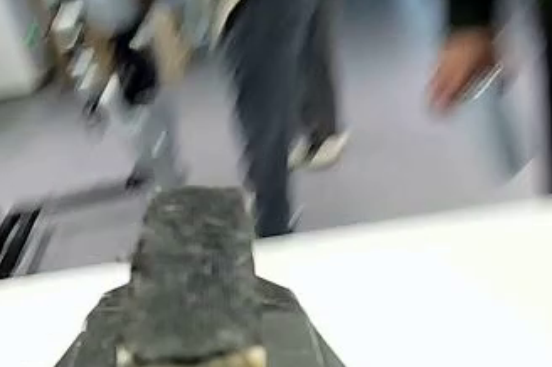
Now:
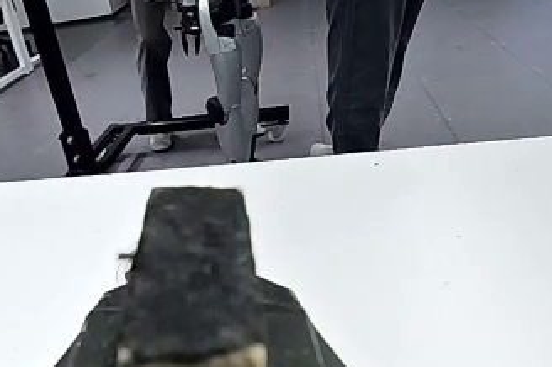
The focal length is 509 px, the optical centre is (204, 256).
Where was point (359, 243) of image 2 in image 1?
hidden
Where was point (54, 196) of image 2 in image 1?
out of view
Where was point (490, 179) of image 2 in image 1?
[335, 289]
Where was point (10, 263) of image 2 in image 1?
out of view
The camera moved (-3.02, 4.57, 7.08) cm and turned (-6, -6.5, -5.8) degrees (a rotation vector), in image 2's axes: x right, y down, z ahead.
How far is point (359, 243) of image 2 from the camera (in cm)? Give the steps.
Match in image 1: hidden, so can't triangulate
Estimated depth ≈ 28.9 cm
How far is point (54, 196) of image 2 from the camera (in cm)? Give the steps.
Match in image 1: out of view, so can't triangulate
Estimated depth ≈ 40.8 cm
